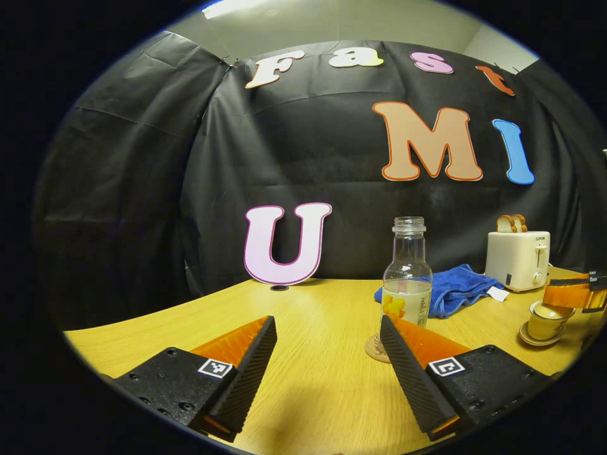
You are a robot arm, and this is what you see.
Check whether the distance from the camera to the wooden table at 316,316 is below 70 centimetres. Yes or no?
yes

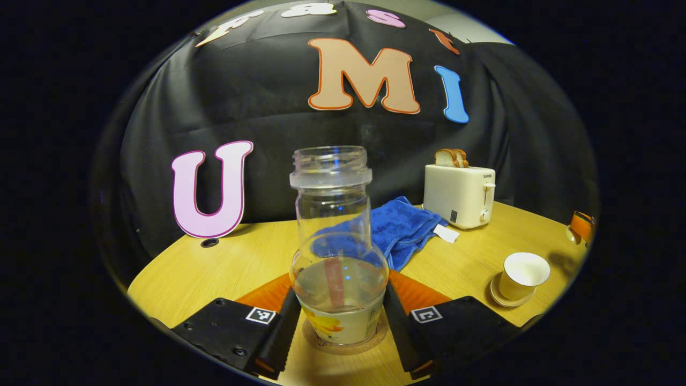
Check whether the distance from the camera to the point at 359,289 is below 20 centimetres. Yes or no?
yes

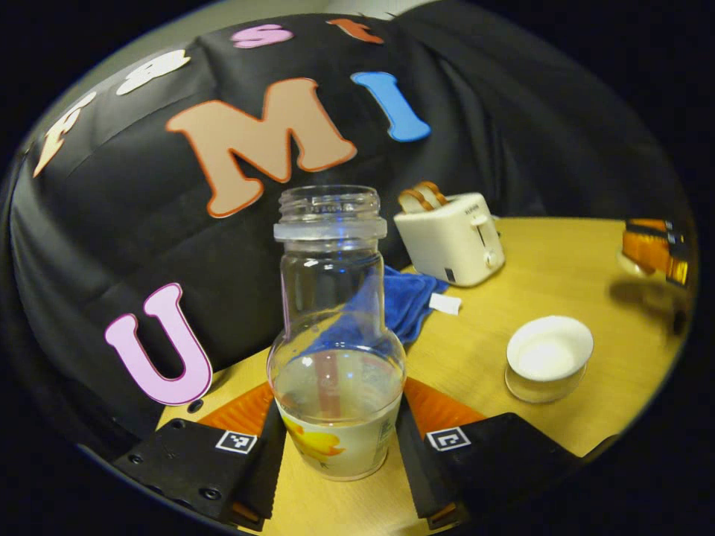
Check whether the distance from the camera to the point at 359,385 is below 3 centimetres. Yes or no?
no

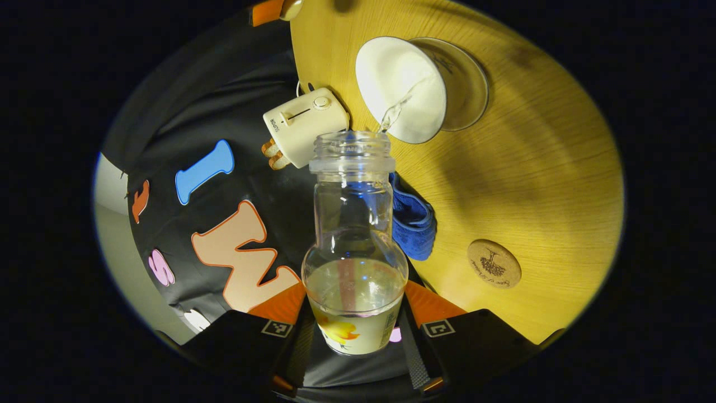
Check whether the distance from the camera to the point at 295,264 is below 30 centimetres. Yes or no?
no

